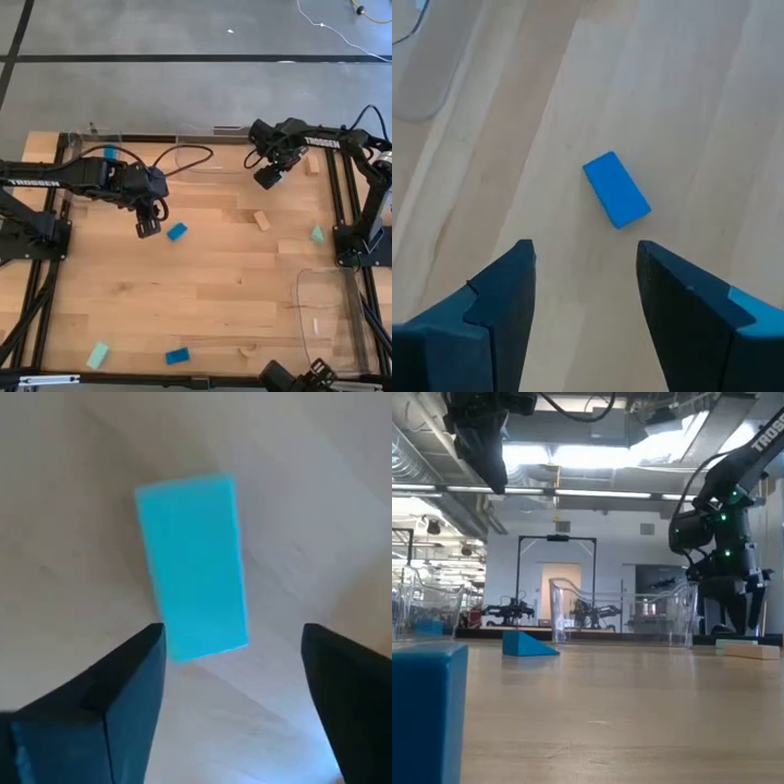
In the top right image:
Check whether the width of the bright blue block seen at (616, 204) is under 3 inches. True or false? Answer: true
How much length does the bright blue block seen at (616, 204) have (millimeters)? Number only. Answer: 65
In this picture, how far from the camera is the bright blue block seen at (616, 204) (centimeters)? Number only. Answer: 29.2
